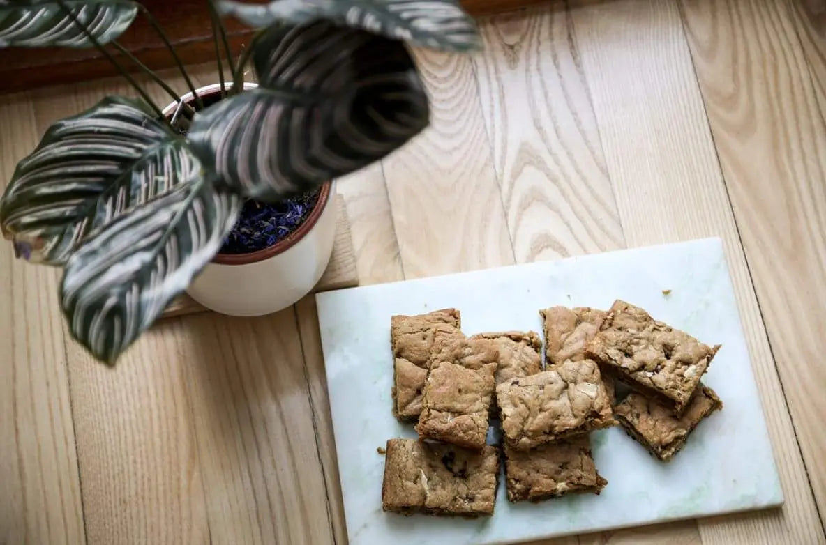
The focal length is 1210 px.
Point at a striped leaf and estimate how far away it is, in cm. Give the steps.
Pixel: (312, 111)
Edges: (201, 160), (413, 65)
Apparent size = √((413 − 201)² + (160 − 65)²) = 232 px
True size ≈ 10.1 cm
Depth = focal length × true size ÷ apparent size = 1210 × 10.1 ÷ 232 = 52.7 cm
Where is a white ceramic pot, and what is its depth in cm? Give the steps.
Pixel: (269, 263)
Edges: (238, 315), (327, 182)
Apparent size = √((327 − 238)² + (315 − 182)²) = 160 px
True size ≈ 9.1 cm
Depth = focal length × true size ÷ apparent size = 1210 × 9.1 ÷ 160 = 68.8 cm
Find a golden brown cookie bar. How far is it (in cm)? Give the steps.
Pixel: (650, 356)
Edges: (601, 327), (698, 384)
Apparent size = √((698 − 601)² + (384 − 327)²) = 113 px
True size ≈ 6.7 cm
Depth = focal length × true size ÷ apparent size = 1210 × 6.7 ÷ 113 = 71.7 cm
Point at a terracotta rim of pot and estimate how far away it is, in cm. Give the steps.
Pixel: (291, 235)
Edges: (202, 87), (288, 249)
Apparent size = √((288 − 202)² + (249 − 87)²) = 183 px
True size ≈ 10.0 cm
Depth = focal length × true size ÷ apparent size = 1210 × 10.0 ÷ 183 = 66.1 cm
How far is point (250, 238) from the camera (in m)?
0.67
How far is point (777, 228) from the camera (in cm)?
78.7
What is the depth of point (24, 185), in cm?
57.2
